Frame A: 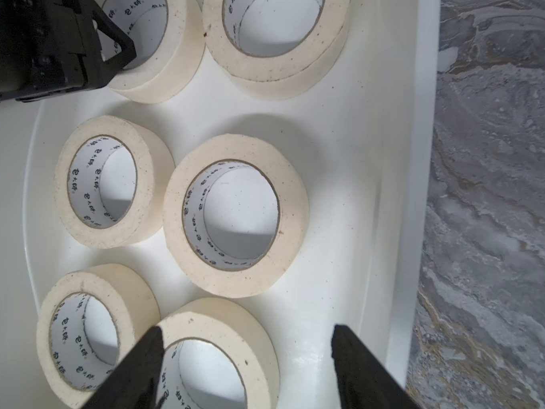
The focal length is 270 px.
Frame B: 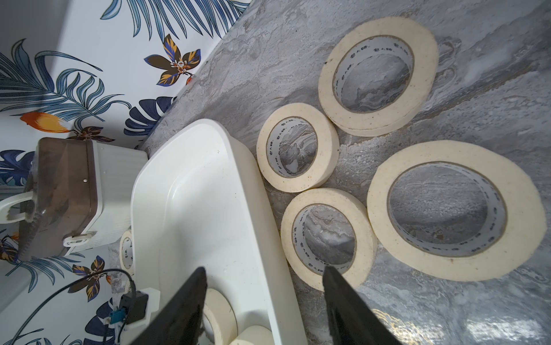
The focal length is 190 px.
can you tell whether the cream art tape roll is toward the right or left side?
right

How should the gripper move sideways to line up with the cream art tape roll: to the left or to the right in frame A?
left

